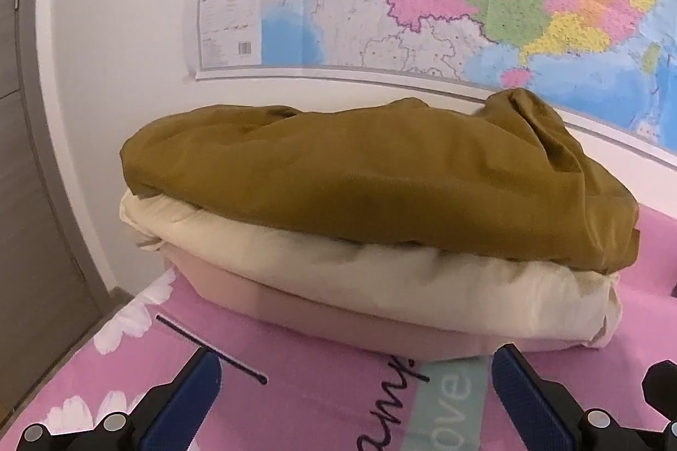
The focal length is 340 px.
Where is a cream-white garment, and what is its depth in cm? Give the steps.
Location: (408, 283)
Endpoints: (361, 312), (373, 244)
Size in pixels = √((373 - 361)² + (312 - 244)²) = 69 px
Physical size ≈ 4.4 cm
Distance = focal length × physical size / size in pixels = 340 × 4.4 / 69 = 21.7 cm
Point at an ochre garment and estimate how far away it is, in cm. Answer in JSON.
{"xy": [500, 182], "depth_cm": 20.9}
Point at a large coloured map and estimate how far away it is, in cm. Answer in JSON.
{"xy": [353, 0], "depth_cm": 33.8}
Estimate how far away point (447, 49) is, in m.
0.336
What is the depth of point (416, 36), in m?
0.340
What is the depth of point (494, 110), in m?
0.286
